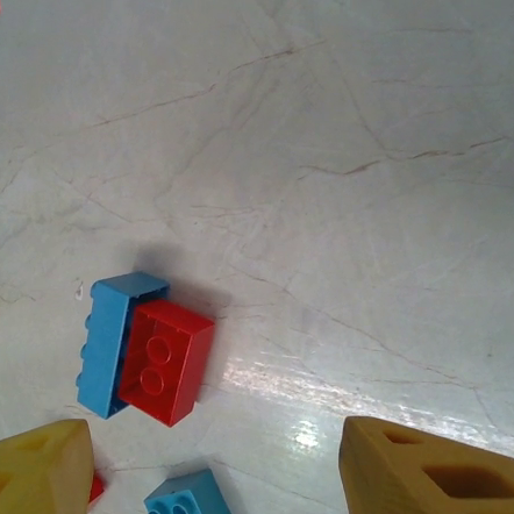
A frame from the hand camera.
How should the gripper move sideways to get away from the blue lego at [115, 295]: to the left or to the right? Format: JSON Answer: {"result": "right"}
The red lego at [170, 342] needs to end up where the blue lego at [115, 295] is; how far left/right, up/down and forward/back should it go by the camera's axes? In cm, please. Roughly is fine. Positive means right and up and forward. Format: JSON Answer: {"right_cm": -2, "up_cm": 2, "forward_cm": 0}
